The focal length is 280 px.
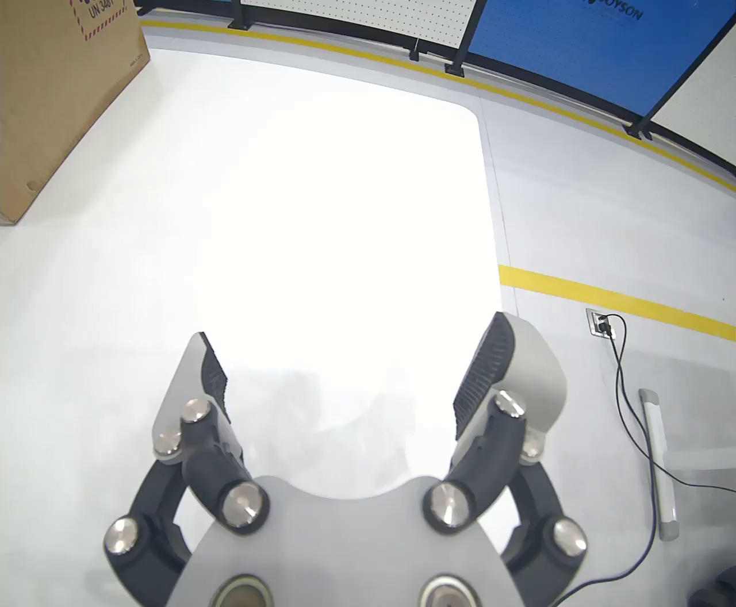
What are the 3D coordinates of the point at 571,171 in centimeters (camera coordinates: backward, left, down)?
(-146.0, -123.0, -79.6)

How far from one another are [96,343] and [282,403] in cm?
14.2

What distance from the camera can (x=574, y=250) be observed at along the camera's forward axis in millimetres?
1194

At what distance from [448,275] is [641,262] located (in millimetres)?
1655

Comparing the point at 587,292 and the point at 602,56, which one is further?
the point at 602,56

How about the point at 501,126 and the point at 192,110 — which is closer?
the point at 192,110

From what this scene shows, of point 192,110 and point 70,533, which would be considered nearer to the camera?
point 70,533

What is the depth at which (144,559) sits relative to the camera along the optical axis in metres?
0.063

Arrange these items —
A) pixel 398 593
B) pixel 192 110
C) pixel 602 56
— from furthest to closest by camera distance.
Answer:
1. pixel 602 56
2. pixel 192 110
3. pixel 398 593

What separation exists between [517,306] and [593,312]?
1.223 feet

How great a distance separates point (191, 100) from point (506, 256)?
1.145m

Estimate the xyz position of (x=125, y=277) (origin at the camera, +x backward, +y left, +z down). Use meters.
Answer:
(-0.221, 0.183, -0.028)

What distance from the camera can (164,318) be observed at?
0.694 ft

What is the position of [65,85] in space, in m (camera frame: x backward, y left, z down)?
(-0.237, 0.278, -0.223)

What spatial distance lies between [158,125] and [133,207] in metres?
0.123

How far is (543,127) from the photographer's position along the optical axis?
1612 mm

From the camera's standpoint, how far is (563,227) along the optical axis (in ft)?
4.084

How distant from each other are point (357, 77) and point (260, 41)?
0.671 m

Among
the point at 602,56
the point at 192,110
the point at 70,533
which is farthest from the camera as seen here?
the point at 602,56

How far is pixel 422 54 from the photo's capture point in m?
1.717

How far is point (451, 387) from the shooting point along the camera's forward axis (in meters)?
0.215

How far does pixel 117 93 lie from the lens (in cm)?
30.7

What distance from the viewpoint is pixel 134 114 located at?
0.979 feet
